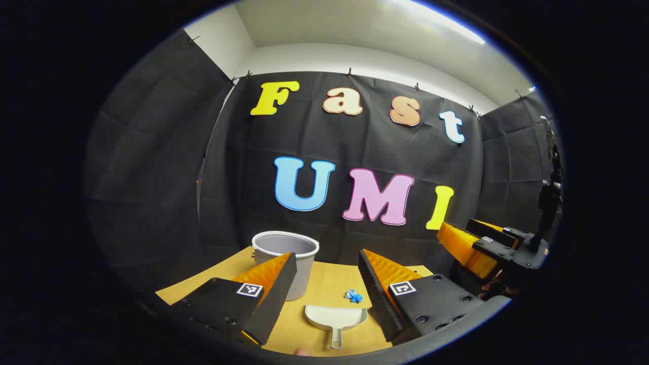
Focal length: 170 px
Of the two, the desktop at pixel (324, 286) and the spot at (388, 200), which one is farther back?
The spot at (388, 200)
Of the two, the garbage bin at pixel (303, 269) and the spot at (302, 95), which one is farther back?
The spot at (302, 95)
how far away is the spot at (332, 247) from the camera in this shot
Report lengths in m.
Roughly 0.795 m
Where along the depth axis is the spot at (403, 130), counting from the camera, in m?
Roughly 0.800 m
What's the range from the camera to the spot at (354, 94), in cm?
Roughly 84.8 cm
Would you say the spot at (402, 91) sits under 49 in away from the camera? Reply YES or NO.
YES
